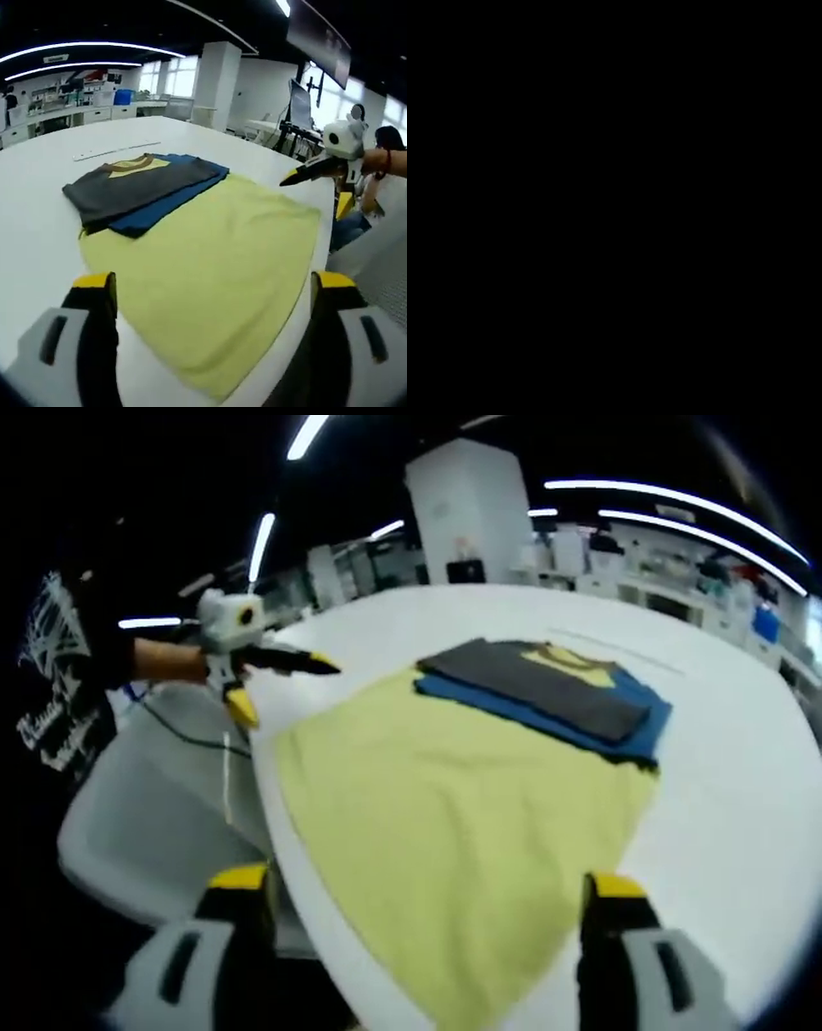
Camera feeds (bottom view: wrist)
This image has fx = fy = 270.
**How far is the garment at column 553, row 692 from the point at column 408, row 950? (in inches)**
Somewhere around 11.2 in.

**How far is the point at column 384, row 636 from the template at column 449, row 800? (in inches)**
Somewhere around 20.4 in.

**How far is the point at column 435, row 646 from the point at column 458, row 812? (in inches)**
Somewhere around 14.2 in.

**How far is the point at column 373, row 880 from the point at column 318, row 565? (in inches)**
Somewhere around 230.1 in.

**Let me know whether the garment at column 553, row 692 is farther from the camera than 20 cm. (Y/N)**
Y

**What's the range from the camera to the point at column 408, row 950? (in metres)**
0.120 m or so.

